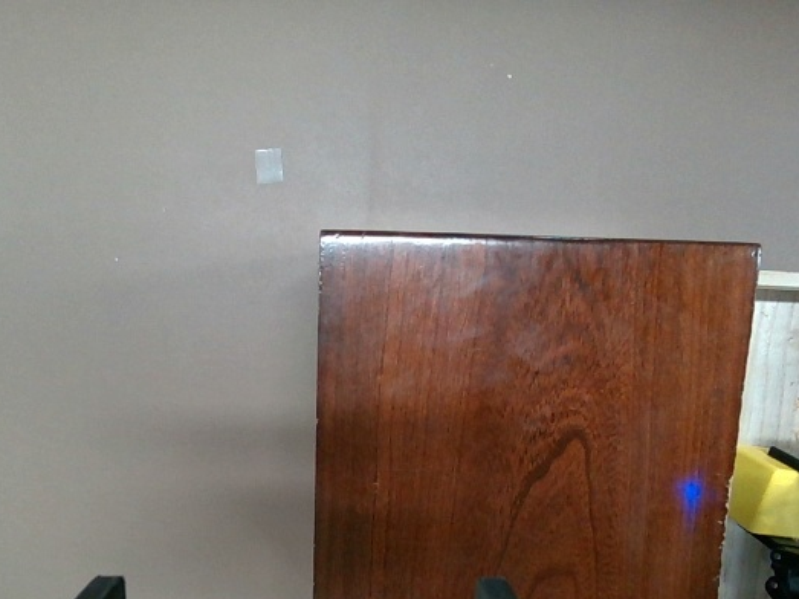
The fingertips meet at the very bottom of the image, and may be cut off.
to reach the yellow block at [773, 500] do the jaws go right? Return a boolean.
true
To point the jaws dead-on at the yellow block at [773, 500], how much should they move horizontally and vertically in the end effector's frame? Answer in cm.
right: 30.9 cm and down: 4.6 cm
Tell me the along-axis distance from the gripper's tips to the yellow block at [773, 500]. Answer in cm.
23.7 cm
